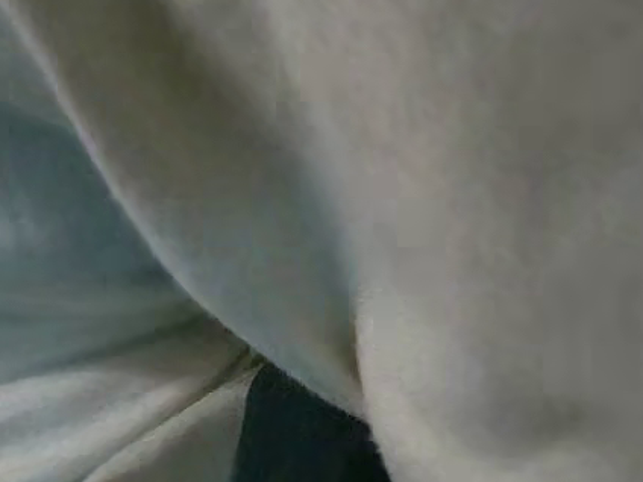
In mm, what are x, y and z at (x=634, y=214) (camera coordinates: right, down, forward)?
(34, -3, 65)

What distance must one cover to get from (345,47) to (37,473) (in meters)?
0.079

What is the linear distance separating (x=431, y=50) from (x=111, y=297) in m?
0.048

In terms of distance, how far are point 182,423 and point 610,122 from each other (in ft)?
0.243

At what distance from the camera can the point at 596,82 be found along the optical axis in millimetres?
65

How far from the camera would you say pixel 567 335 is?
0.069 m

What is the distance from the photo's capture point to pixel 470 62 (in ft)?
0.221

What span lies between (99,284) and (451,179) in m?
0.043

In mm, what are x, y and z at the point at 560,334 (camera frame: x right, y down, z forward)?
(27, 11, 69)

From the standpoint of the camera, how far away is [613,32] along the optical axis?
6.4cm

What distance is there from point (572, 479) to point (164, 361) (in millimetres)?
52

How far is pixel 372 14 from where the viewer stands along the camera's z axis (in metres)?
0.069

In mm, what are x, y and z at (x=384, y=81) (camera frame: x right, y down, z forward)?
(7, -19, 71)

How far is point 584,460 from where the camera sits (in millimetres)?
69

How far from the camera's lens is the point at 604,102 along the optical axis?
65 mm

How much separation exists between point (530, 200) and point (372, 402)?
0.098 ft

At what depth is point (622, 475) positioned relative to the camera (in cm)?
6.7

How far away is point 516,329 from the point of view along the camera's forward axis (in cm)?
7.1
